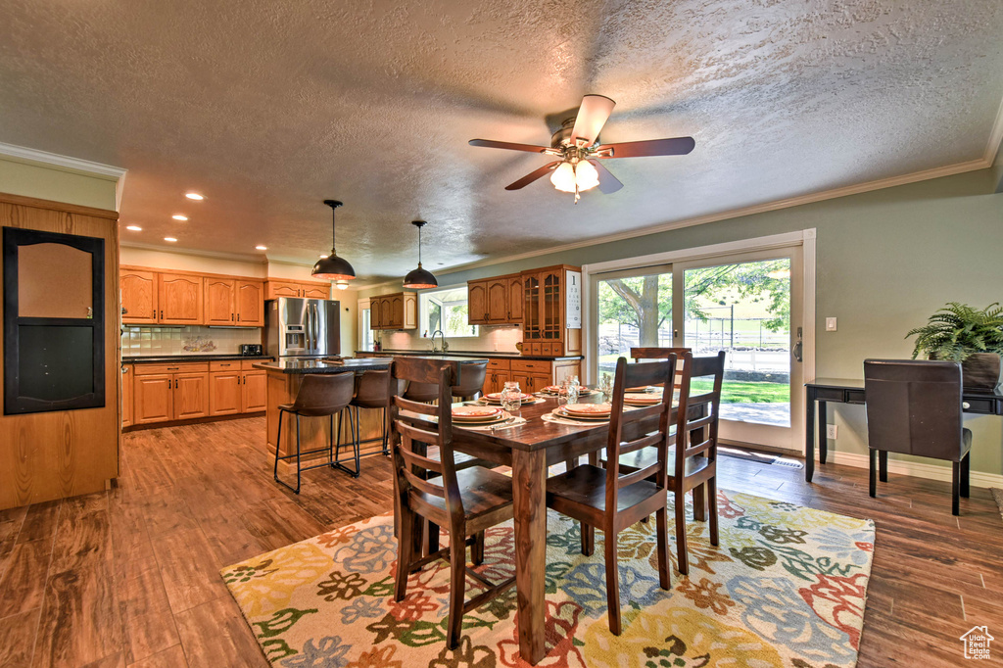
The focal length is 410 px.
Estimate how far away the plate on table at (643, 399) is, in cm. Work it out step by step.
Edge pixels: (623, 399), (662, 398)
True size ≈ 20.2 cm
Size in the image = √((662 - 623)² + (399 - 398)²) = 39 px
Distance = focal length · true size / size in the image = 410 · 20.2 / 39 = 212.4 cm
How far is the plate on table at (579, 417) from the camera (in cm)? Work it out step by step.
Edge pixels: (552, 410), (609, 417)
True size ≈ 25.1 cm
Size in the image = √((609 - 552)² + (417 - 410)²) = 57 px
Distance = focal length · true size / size in the image = 410 · 25.1 / 57 = 180.5 cm
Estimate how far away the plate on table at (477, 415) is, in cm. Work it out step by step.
Edge pixels: (451, 414), (503, 414)
True size ≈ 21.9 cm
Size in the image = 503 - 451 = 52 px
Distance = focal length · true size / size in the image = 410 · 21.9 / 52 = 172.7 cm
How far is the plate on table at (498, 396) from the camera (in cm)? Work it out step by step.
Edge pixels: (482, 397), (536, 398)
True size ≈ 29.2 cm
Size in the image = √((536 - 482)² + (398 - 397)²) = 54 px
Distance = focal length · true size / size in the image = 410 · 29.2 / 54 = 221.7 cm
